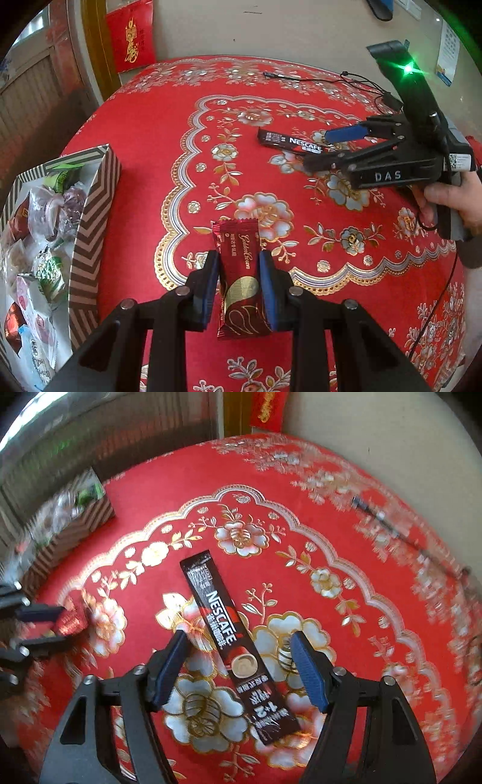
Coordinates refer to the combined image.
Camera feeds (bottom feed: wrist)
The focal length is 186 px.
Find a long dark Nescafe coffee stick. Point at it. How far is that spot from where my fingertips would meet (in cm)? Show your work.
Where the fingertips would meet: pixel (239, 640), depth: about 12.9 cm
Long dark Nescafe coffee stick: pixel (235, 642), depth: about 11.3 cm
Forward = object depth - fingertip depth = 11.3 - 12.9 = -1.6 cm
Right of the fingertips: about -0.3 cm
Down from the fingertips: about -0.3 cm
Straight-line distance = sqrt(forward^2 + right^2 + down^2) = sqrt((-1.6)^2 + (-0.3)^2 + (-0.3)^2) = 1.7 cm
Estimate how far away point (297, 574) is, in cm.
14.8
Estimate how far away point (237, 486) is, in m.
0.210
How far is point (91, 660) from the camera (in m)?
0.110
